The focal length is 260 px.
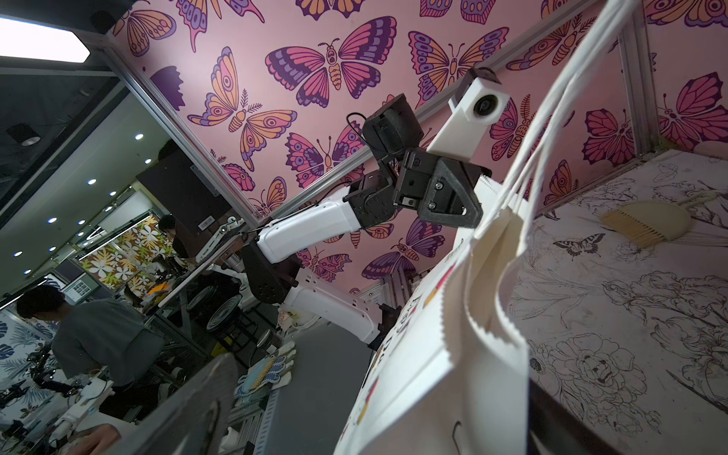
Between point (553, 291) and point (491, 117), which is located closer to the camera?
point (491, 117)

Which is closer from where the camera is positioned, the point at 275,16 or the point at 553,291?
the point at 553,291

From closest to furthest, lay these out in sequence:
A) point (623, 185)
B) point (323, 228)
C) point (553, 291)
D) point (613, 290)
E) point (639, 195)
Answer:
point (323, 228) → point (613, 290) → point (553, 291) → point (639, 195) → point (623, 185)

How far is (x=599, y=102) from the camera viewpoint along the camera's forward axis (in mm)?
647

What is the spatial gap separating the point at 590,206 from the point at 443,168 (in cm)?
60.8

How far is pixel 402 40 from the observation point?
1.969 feet

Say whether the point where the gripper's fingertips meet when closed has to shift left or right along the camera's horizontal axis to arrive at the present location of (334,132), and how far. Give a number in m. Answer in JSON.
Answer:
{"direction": "left", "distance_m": 0.061}

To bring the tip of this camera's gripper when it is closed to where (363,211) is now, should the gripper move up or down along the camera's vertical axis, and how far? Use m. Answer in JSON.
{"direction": "up", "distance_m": 0.067}

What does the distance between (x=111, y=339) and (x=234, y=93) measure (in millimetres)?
2299

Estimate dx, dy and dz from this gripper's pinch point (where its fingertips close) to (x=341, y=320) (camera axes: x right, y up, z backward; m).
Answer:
(-0.033, -0.127, -0.407)

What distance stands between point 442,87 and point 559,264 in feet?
1.532

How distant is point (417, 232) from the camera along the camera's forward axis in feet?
2.658

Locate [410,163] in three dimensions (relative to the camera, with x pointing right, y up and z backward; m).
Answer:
(0.056, 0.059, -0.271)

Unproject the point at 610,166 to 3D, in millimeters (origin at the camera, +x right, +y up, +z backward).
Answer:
(709, 149, -714)

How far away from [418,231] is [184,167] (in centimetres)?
75.8

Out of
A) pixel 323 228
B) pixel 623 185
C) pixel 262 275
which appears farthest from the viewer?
pixel 623 185

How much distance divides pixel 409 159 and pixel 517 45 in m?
0.537

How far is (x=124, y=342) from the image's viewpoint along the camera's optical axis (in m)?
1.984

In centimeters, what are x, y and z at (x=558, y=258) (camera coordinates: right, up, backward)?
(44.9, -7.3, -57.1)

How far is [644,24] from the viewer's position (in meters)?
0.553

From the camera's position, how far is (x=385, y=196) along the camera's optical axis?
35.6cm

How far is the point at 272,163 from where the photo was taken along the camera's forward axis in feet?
2.368

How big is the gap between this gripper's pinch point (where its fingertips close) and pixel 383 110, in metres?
0.292

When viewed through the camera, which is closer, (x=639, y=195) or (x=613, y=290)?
(x=613, y=290)

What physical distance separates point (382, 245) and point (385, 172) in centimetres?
49.3

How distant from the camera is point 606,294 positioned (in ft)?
1.536

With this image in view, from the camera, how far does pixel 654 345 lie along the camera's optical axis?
0.383 m
